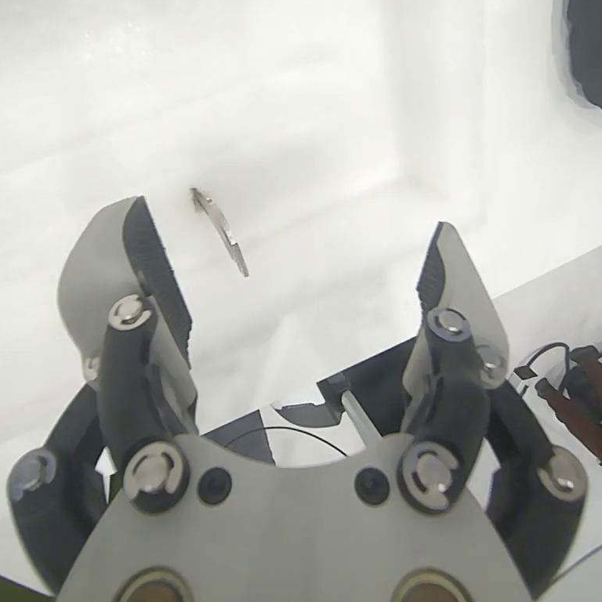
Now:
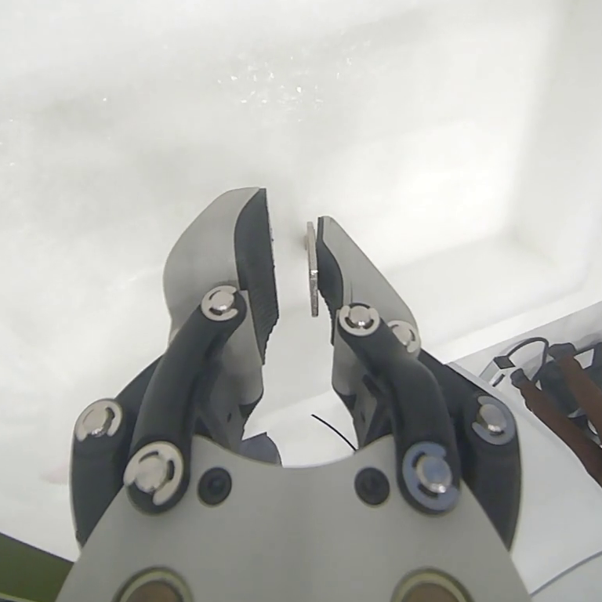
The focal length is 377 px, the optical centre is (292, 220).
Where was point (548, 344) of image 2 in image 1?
[568, 349]
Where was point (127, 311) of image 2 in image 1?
[21, 270]
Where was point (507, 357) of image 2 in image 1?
[528, 366]
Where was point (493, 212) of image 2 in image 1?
[379, 152]
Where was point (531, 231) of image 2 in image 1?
[419, 166]
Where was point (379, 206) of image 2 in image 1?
[255, 150]
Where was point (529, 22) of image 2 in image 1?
out of view
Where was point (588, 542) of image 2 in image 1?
[598, 530]
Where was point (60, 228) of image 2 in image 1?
out of view
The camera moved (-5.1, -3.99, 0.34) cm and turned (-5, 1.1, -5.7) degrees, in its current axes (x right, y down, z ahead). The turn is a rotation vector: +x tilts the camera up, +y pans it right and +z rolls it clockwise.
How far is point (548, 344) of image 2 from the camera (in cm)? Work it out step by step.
Match in image 1: (568, 349)
Lens distortion: too large to triangulate
Depth by eye ≈ 266.3 cm
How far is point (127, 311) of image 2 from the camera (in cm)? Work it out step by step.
Match in image 1: (21, 270)
Lens distortion: too large to triangulate
Depth by eye ≈ 14.8 cm
